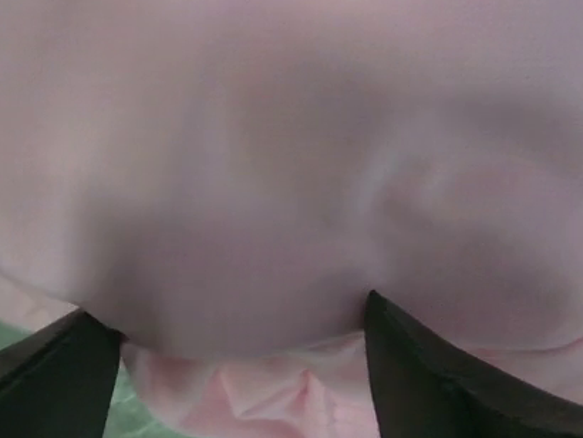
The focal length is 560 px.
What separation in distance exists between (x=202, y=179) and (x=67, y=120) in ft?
0.094

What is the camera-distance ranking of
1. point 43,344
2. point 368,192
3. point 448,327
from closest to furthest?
point 43,344 < point 368,192 < point 448,327

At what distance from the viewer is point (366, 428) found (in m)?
0.175

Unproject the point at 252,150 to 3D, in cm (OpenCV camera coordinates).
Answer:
(-0.8, -1.4, 11.4)

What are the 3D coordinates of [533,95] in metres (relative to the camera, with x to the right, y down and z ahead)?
(0.049, -0.025, 0.115)

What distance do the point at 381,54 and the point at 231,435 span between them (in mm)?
120

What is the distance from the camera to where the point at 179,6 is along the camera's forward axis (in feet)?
0.327

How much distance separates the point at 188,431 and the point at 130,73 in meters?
0.108

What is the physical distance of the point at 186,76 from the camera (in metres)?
0.106

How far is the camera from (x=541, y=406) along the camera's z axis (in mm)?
78

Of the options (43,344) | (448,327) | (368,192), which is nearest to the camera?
(43,344)

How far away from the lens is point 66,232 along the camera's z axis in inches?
4.59

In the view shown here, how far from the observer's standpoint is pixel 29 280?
0.408 ft

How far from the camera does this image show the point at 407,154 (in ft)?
0.392

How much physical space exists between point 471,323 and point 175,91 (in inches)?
3.64

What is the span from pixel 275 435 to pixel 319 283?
0.067 metres

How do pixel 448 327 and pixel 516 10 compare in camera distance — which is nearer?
pixel 516 10

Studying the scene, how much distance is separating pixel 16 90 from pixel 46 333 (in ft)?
0.157

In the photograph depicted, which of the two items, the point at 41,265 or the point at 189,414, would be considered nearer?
the point at 41,265

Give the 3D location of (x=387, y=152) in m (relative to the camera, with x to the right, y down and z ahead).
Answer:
(0.020, -0.014, 0.119)

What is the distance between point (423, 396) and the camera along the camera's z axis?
0.093 m

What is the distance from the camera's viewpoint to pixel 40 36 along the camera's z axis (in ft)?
0.329

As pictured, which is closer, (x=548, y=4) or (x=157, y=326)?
(x=548, y=4)
